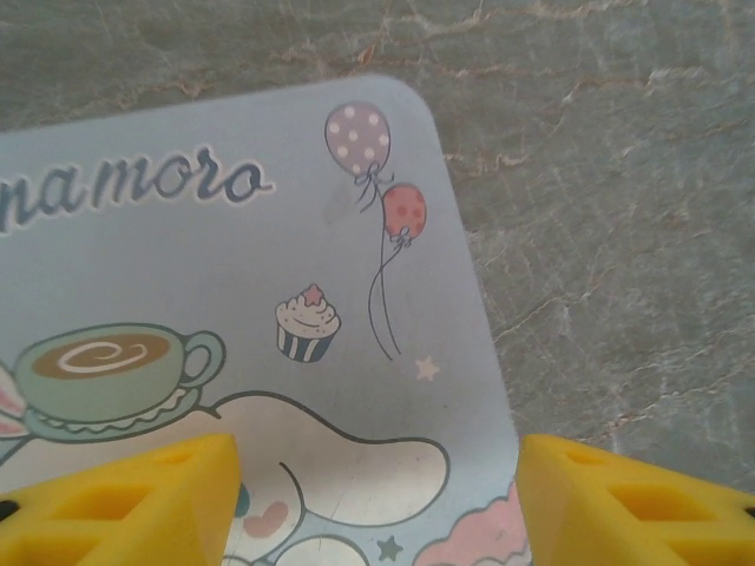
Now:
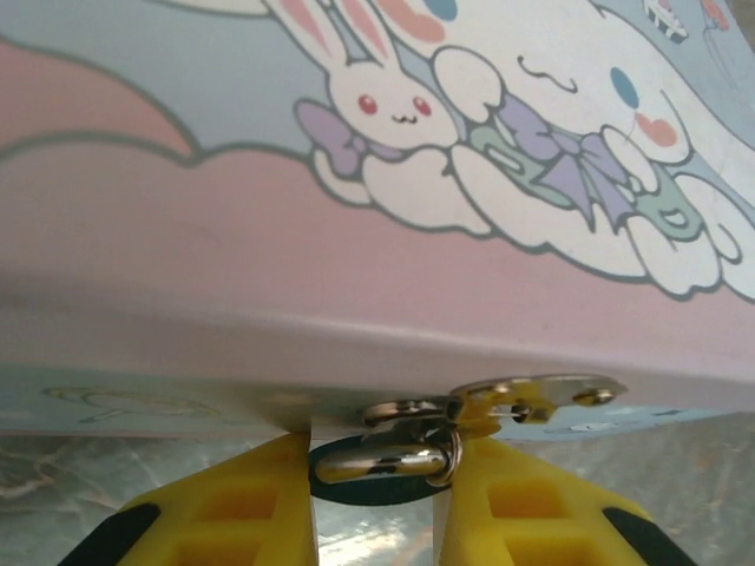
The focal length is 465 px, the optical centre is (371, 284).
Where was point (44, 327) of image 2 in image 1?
out of view
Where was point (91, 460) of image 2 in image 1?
out of view
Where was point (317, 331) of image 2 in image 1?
out of view
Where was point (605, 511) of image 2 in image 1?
on the gripper
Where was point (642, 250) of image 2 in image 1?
out of view
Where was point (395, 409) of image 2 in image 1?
out of view
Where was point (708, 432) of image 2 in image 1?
out of view
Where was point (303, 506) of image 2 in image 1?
on the gripper
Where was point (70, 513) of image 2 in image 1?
out of view
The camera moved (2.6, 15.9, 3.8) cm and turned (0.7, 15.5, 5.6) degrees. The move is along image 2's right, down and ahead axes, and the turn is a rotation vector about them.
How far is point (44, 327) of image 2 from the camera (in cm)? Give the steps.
In image 1: out of view, so can't triangulate
Estimated depth ≈ 3.9 cm
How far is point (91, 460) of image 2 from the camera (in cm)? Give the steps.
In image 1: out of view, so can't triangulate
Estimated depth ≈ 11.9 cm
